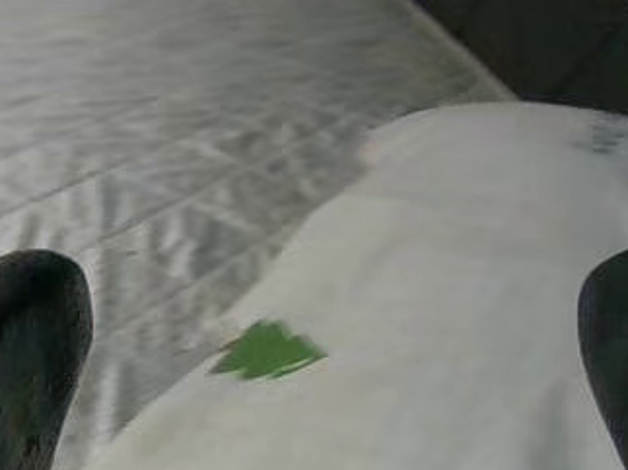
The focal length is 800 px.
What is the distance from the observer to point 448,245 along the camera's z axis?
1.315 feet

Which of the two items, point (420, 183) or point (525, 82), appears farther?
point (525, 82)

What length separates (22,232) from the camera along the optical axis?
66.5cm

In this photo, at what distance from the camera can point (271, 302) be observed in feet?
1.272

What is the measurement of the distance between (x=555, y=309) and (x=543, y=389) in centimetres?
5.0

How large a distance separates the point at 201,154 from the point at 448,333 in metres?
0.515

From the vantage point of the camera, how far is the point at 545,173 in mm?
467

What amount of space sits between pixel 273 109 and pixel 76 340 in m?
0.827

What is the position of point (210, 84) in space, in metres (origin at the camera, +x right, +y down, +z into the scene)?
(-0.126, -0.183, 0.967)

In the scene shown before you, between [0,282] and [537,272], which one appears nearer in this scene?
[0,282]

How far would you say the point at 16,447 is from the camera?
0.257ft

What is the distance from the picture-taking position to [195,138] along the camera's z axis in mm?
838

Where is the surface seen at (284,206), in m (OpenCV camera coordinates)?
(-0.027, -0.026, 0.736)

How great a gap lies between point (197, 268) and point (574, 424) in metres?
0.395

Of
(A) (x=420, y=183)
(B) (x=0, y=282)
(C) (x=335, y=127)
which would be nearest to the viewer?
(B) (x=0, y=282)

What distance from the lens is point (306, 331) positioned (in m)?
0.363

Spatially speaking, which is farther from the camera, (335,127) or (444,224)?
(335,127)

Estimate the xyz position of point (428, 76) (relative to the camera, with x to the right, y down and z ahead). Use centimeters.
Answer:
(14.7, -20.5, 103.4)

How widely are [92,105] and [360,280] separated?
0.596 meters

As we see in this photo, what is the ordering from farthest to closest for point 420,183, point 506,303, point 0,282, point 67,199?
point 67,199 → point 420,183 → point 506,303 → point 0,282

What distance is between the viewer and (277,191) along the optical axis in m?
0.759

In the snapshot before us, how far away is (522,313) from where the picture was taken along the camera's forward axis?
0.350 m

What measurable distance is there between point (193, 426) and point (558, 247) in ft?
0.647
